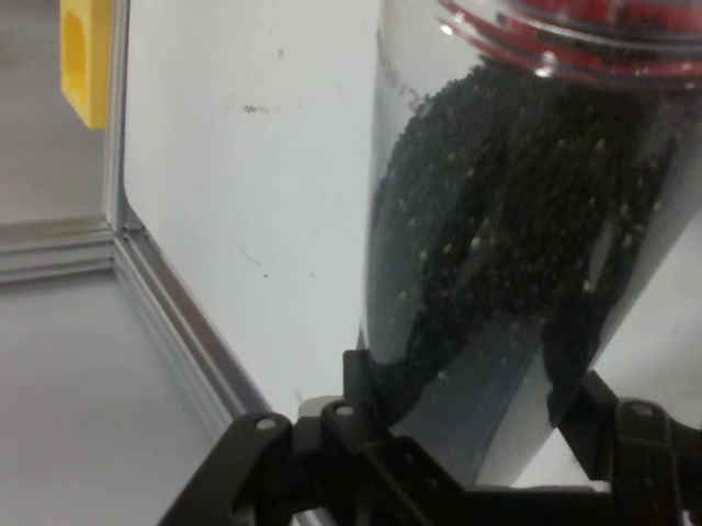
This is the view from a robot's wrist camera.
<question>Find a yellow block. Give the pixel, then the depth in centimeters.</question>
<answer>x=87, y=56, 85.2 centimeters</answer>
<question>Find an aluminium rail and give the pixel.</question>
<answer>x=174, y=318</answer>
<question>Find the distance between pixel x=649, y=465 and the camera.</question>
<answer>Around 11.0 centimeters.</answer>
